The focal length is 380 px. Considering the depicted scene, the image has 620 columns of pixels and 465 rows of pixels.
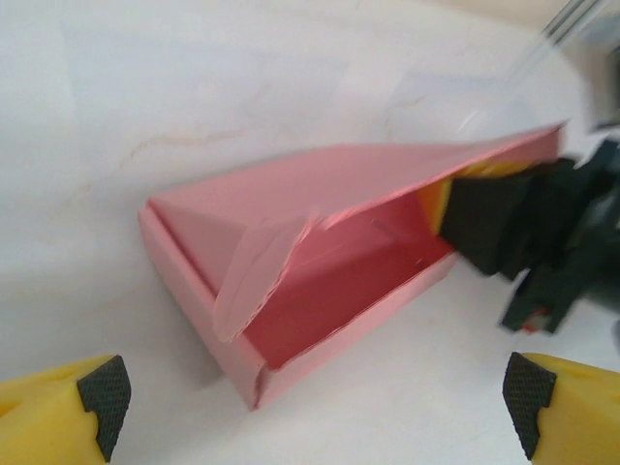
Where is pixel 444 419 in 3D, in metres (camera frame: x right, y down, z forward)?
(0.080, 0.112, 0.226)

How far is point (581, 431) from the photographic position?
0.225 ft

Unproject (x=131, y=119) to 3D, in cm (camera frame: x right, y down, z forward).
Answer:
(-12.0, -7.5, 25.4)

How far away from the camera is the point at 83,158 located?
0.744ft

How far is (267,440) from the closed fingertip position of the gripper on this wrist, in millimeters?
117

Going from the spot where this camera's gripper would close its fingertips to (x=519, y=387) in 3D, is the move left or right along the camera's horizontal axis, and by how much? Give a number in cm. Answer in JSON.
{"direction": "right", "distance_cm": 4.7}

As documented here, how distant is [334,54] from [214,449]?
14.12 inches

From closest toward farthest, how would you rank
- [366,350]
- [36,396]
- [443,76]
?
1. [36,396]
2. [366,350]
3. [443,76]

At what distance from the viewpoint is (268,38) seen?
360 millimetres

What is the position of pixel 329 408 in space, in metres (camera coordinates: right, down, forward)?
(0.010, 0.095, 0.205)

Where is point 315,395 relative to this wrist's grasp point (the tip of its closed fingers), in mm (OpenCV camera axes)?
(1, 54, 112)

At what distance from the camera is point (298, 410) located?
0.20 meters

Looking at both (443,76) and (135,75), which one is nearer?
(135,75)

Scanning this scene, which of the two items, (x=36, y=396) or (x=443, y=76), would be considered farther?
(x=443, y=76)

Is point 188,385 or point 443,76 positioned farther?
point 443,76

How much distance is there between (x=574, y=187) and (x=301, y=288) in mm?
149

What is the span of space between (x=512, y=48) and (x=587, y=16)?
0.737 feet

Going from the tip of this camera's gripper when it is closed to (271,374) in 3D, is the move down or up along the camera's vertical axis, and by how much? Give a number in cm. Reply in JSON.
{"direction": "down", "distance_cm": 2.2}

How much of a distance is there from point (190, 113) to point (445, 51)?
1.204 ft

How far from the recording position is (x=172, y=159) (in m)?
0.25

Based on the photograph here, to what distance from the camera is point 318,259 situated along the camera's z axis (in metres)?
0.25

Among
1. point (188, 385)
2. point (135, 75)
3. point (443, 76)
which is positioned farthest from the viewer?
point (443, 76)

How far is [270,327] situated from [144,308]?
0.07m

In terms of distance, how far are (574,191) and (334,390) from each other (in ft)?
0.50

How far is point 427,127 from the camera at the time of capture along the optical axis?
15.00 inches

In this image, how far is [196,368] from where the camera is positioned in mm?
191

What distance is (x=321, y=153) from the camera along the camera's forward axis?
28.0cm
